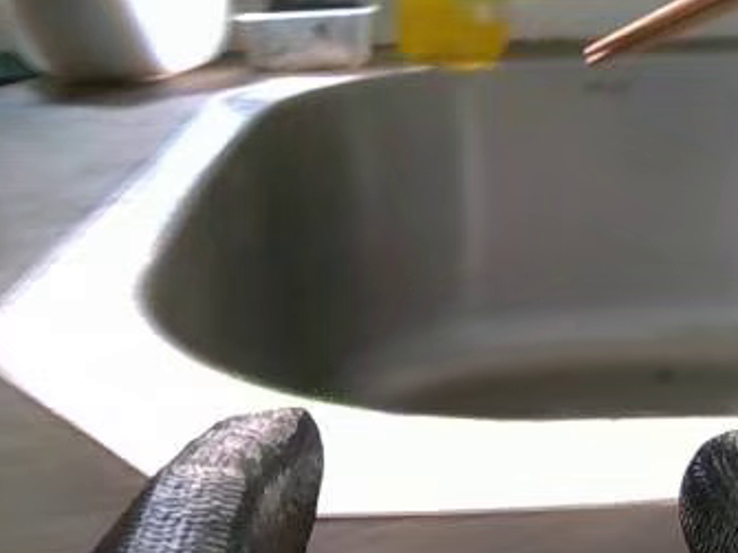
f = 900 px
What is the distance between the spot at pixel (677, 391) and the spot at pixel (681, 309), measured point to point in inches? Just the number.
2.5
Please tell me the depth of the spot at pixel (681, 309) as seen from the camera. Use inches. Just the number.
23.5
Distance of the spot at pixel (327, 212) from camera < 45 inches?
Yes.
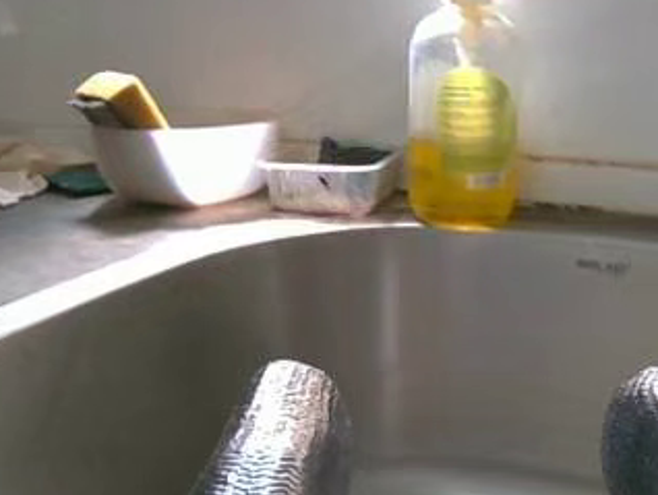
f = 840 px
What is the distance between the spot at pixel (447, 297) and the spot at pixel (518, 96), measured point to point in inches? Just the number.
5.1
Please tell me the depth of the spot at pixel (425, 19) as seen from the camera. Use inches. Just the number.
20.6
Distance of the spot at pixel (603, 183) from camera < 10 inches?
No.
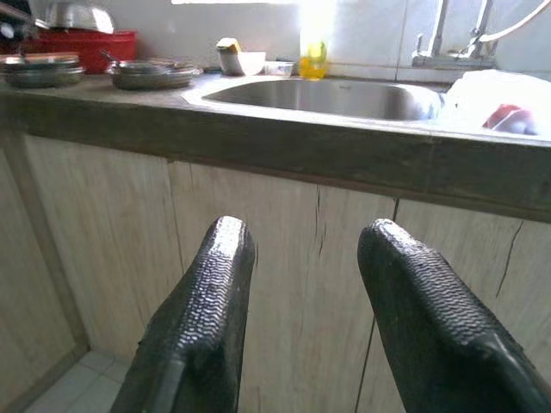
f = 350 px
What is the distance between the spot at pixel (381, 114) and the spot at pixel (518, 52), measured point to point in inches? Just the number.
12.5
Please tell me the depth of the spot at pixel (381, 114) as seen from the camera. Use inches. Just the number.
34.5
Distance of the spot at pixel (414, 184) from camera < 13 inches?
No.
